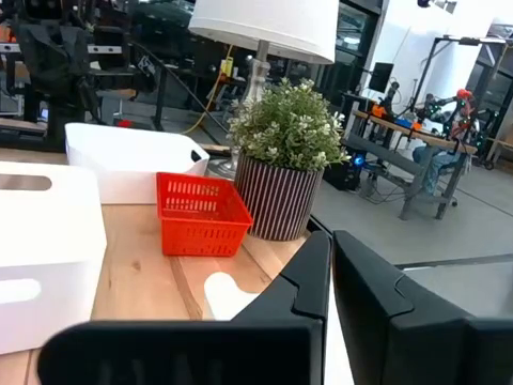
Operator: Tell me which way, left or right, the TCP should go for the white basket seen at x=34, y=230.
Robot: Left, as far as I can tell.
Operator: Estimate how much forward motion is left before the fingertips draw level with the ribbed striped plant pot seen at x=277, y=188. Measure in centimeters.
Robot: 36.4 centimeters in the pointing direction.
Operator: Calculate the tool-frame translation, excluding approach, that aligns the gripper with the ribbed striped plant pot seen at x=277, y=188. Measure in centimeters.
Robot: Move 5.0 centimeters left and 11.1 centimeters down.
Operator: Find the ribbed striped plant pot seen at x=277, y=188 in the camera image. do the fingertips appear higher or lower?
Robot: In the camera image, the fingertips appear lower than the ribbed striped plant pot seen at x=277, y=188.
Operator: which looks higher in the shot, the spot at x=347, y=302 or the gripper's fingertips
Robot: The gripper's fingertips are higher in the shot.
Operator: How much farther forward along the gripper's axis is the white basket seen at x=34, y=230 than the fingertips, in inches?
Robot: The white basket seen at x=34, y=230: 9.7 inches.
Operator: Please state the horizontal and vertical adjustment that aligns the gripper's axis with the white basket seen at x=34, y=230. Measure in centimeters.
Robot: Move the gripper 30.9 centimeters left and 11.8 centimeters down.
